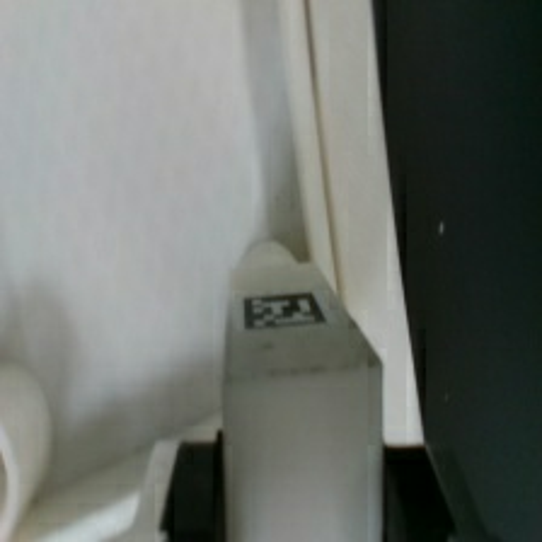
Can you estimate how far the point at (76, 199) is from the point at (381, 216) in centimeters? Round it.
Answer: About 12 cm apart.
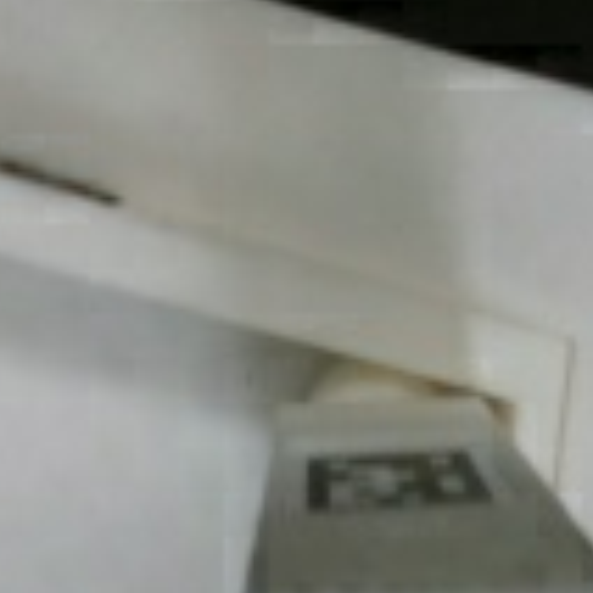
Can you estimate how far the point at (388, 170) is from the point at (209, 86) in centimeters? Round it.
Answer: About 3 cm apart.
